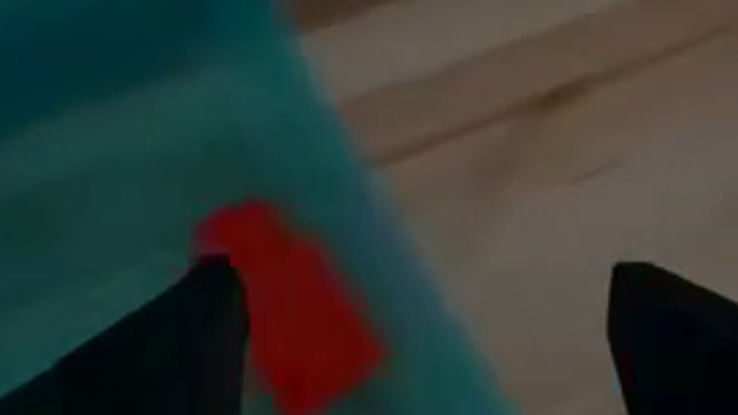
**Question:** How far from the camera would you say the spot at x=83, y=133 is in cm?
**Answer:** Around 26.1cm.

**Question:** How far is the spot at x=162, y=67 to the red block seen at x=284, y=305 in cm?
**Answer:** Somewhere around 8.9cm.

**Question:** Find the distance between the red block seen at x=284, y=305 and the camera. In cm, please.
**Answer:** Maybe 22.5cm.

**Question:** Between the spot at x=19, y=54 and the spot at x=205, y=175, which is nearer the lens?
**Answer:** The spot at x=19, y=54.

